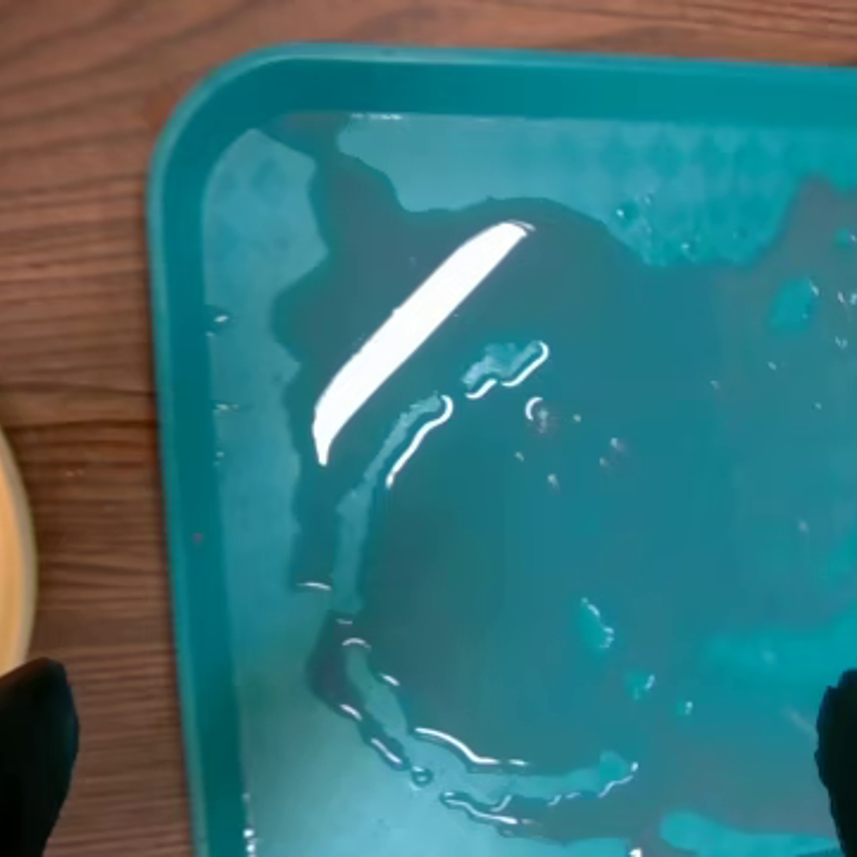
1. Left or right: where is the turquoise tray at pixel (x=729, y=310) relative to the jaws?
Relative to the gripper, the turquoise tray at pixel (x=729, y=310) is on the right.
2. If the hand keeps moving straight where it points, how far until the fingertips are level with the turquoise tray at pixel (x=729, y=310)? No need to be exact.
Projected onto the approach axis, the distance from the fingertips to the turquoise tray at pixel (x=729, y=310) comes to 194 millimeters.
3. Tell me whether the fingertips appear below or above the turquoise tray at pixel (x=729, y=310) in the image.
In the image, the fingertips are below the turquoise tray at pixel (x=729, y=310).
